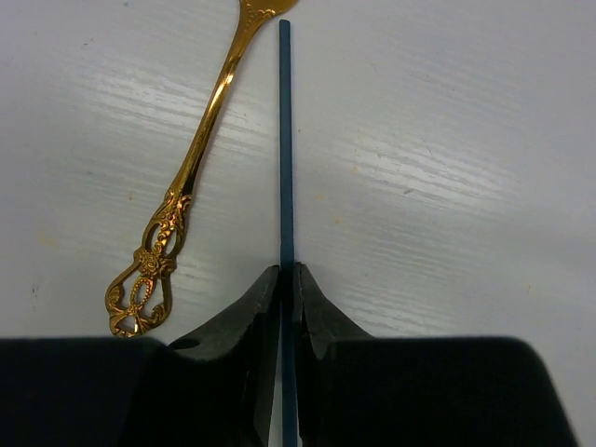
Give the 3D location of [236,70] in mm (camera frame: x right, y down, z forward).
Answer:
(-24, -58, 138)

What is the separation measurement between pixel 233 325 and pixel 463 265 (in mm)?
105

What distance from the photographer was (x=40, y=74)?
0.14 meters

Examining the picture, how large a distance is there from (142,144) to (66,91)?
0.03 metres

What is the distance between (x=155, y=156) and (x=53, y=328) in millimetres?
81

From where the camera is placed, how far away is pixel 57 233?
0.14m

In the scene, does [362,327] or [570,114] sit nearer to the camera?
[362,327]

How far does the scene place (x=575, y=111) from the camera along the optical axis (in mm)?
147

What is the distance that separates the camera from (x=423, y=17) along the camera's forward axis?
13.9 cm

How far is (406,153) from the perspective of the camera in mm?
145

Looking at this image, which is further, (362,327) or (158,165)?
(158,165)

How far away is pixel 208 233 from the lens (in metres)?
0.14

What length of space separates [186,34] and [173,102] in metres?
0.03

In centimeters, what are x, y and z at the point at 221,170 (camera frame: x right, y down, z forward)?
(-3.0, -2.1, 14.2)

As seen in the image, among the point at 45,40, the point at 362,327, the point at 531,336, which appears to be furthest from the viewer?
the point at 531,336

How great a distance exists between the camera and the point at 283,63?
138 millimetres

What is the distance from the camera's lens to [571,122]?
0.15 m

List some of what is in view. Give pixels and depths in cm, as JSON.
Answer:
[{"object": "gold fork", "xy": [190, 168], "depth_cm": 13.9}, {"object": "thin dark blue utensil", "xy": [285, 158], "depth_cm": 14.2}]
